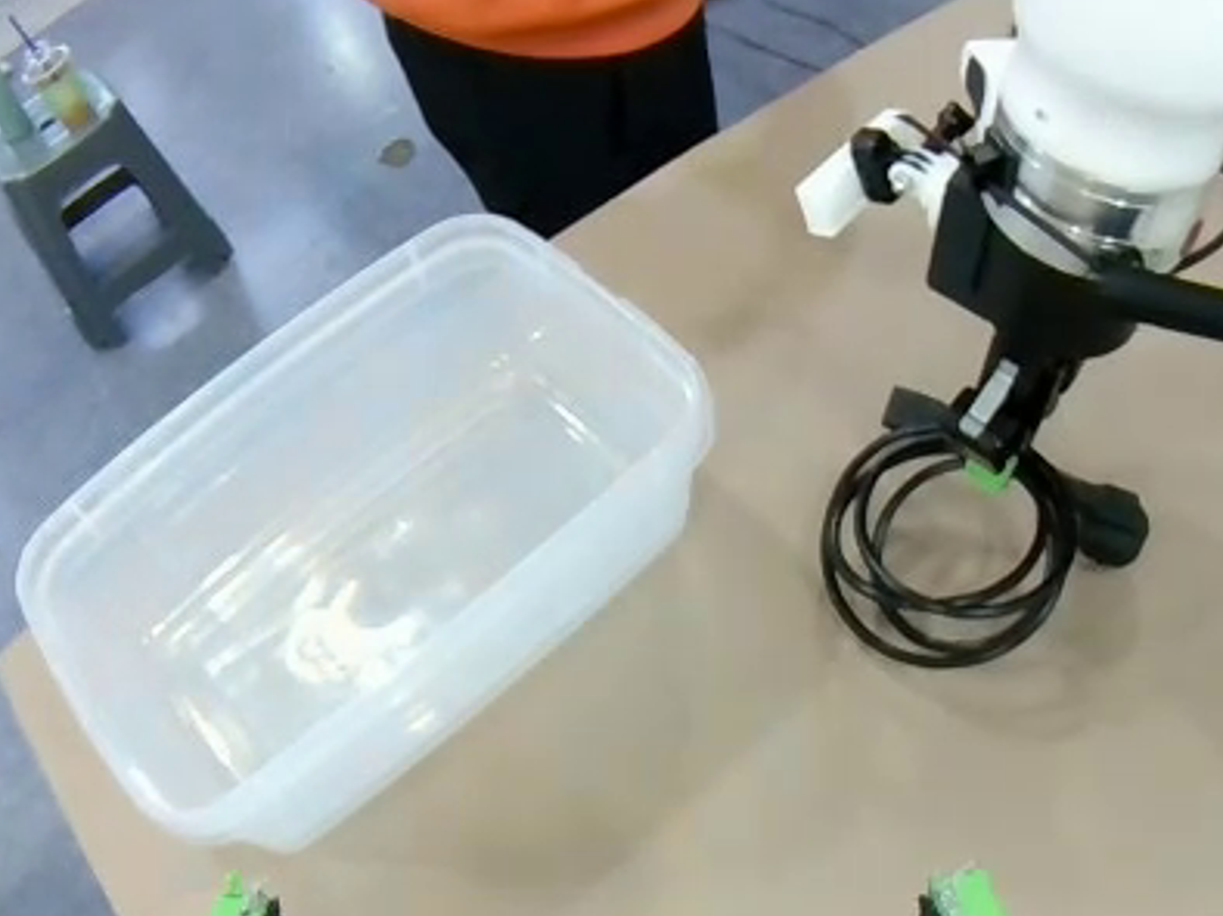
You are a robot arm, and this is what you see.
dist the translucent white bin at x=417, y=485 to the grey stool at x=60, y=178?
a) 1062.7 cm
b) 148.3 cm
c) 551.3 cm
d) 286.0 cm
b)
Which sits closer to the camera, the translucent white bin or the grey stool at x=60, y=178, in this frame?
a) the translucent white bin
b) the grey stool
a)
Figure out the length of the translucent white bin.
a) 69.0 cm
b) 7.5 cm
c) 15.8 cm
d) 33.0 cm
d)
